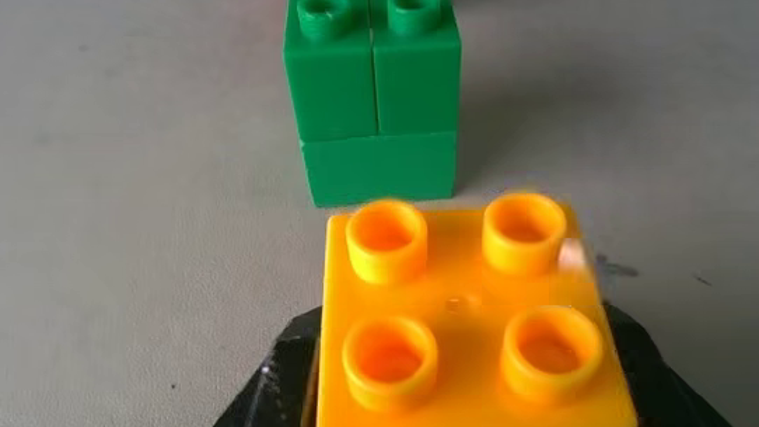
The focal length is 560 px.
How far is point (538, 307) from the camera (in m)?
0.06
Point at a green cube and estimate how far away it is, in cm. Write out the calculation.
Pixel: (328, 59)
Edge pixels: (285, 48), (370, 42)
Size in the image = √((370 - 285)² + (48 - 42)²) = 85 px
Actual size ≈ 1.6 cm
Depth = focal length × actual size / size in the image = 560 × 1.6 / 85 = 10.5 cm
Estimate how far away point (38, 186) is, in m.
0.14
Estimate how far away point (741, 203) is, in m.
0.12
